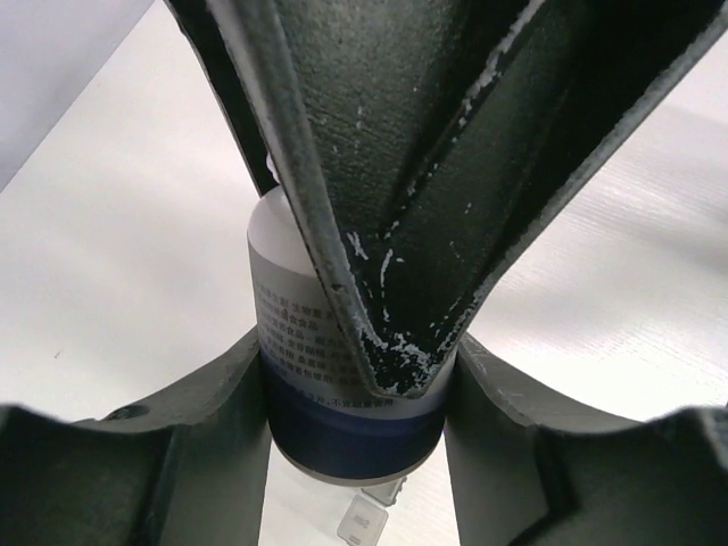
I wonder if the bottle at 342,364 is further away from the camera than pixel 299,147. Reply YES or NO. YES
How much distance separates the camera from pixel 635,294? 37.0 cm
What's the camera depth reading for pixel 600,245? 38.5 cm
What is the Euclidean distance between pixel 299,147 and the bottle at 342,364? 5.2 cm
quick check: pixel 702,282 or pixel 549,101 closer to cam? pixel 549,101
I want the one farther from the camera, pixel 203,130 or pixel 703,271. pixel 203,130
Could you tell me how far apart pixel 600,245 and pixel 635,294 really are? 5.0 cm
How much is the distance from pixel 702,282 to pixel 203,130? 48.9 cm
